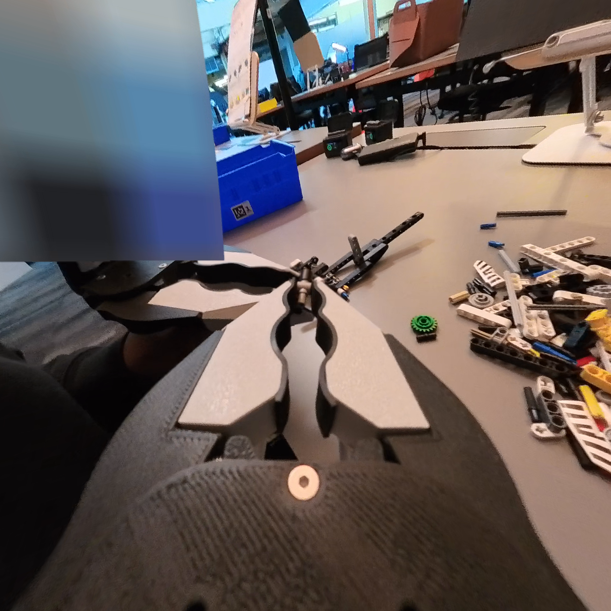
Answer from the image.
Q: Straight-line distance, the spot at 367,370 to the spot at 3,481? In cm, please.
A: Around 19.6cm
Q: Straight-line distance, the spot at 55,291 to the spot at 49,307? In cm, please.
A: Around 36.8cm
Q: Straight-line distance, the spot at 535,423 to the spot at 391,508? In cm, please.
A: Around 16.7cm
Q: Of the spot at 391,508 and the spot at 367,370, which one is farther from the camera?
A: The spot at 367,370
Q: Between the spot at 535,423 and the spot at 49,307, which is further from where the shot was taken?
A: The spot at 49,307
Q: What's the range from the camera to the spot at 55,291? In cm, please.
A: Around 274.1cm
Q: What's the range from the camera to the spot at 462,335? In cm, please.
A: Around 21.5cm
